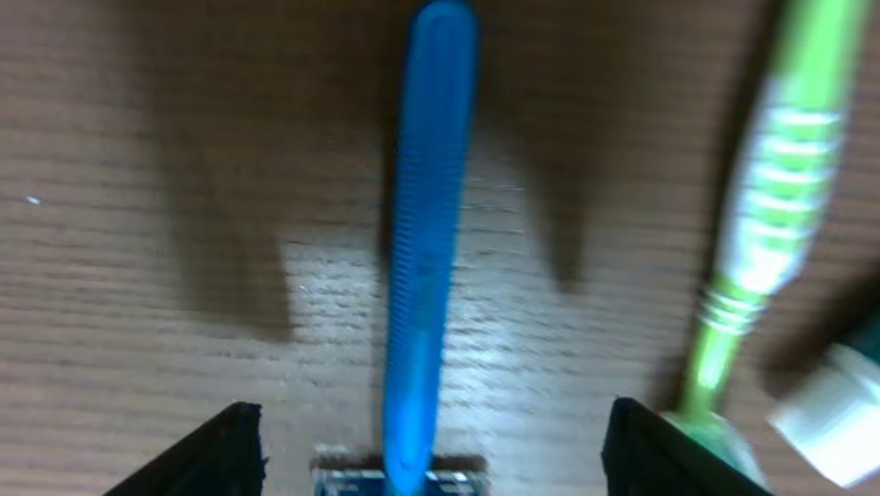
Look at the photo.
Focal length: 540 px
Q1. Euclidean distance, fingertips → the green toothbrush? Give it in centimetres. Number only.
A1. 8.2

